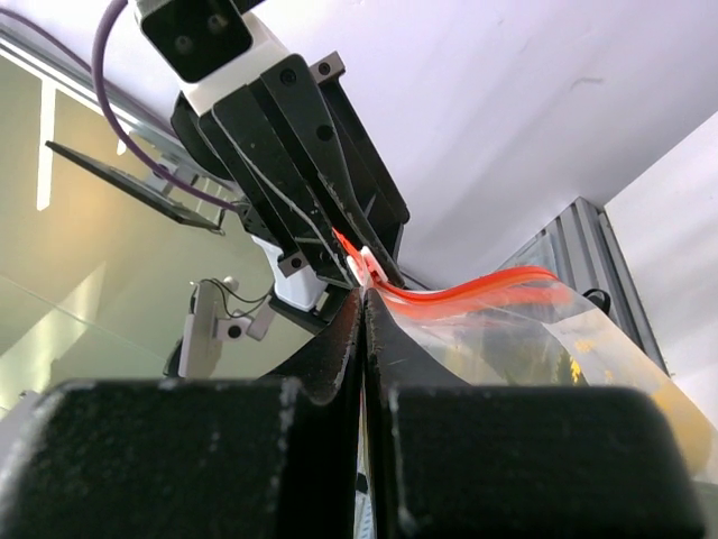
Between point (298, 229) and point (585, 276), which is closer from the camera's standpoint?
point (298, 229)

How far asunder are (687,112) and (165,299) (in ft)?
3.80

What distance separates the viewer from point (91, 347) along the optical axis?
1.29 metres

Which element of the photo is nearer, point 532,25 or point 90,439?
point 90,439

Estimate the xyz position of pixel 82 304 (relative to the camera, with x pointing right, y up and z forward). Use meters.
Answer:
(-0.743, -0.142, 1.188)

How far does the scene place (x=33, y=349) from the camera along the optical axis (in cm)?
130.0

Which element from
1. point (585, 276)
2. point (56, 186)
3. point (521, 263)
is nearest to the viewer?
point (585, 276)

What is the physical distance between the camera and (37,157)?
916 millimetres

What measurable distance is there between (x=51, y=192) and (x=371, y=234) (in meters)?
1.05

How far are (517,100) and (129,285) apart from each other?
103.2 cm

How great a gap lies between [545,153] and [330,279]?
1.574 feet

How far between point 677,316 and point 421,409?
0.45m

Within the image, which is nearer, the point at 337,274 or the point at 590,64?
the point at 337,274

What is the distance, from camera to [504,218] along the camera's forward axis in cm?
67.8

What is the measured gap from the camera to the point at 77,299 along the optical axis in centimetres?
117.8

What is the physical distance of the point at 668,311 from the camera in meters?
0.39

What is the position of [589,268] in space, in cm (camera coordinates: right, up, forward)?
(29.1, -1.7, 51.1)

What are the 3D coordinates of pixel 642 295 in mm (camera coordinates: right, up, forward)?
(300, -43, 426)

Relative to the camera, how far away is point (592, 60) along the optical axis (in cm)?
52.0

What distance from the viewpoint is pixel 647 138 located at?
55.1cm

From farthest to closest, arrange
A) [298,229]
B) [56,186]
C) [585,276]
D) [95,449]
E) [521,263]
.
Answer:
[56,186]
[521,263]
[585,276]
[298,229]
[95,449]

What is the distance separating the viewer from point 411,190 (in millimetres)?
696

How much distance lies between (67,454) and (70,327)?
4.757 ft
